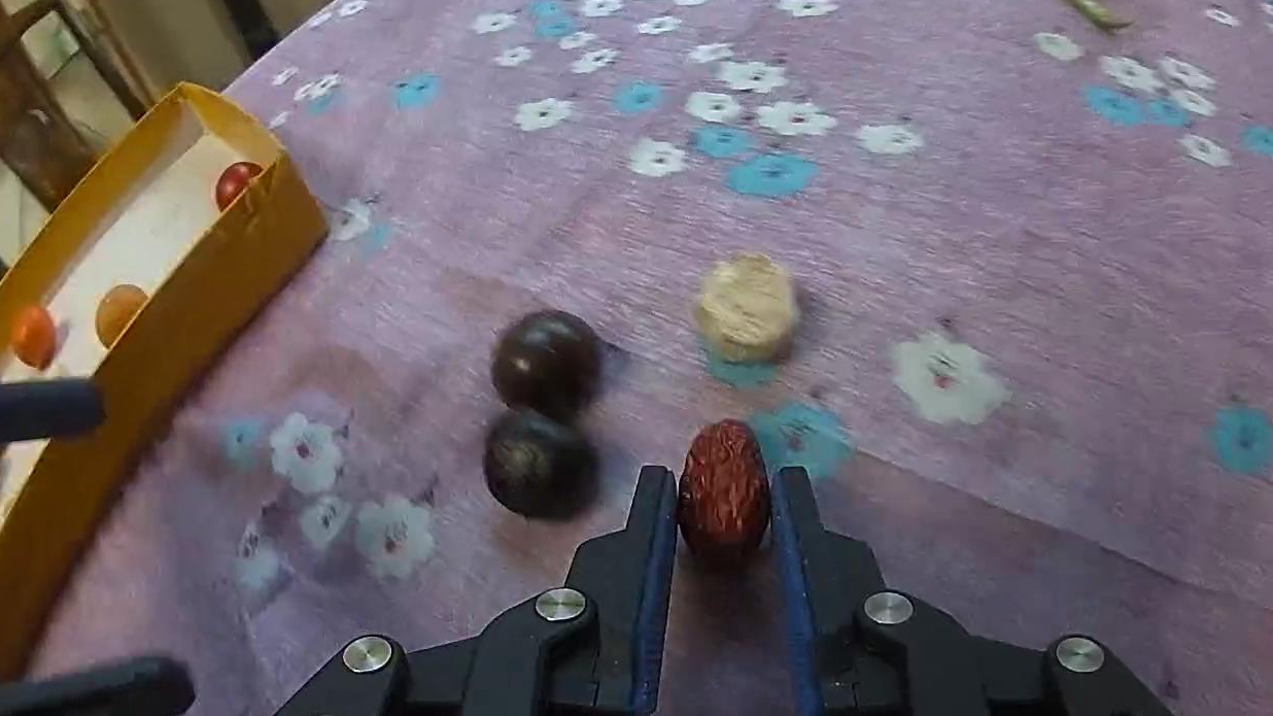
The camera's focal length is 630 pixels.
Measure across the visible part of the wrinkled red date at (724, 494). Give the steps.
Physical size ≈ 3.2 cm
Edges: (724, 418), (724, 574)
Apparent size = 574 − 418 = 156 px
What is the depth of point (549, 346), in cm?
14.4
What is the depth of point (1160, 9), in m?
0.24
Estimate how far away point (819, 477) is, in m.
0.14
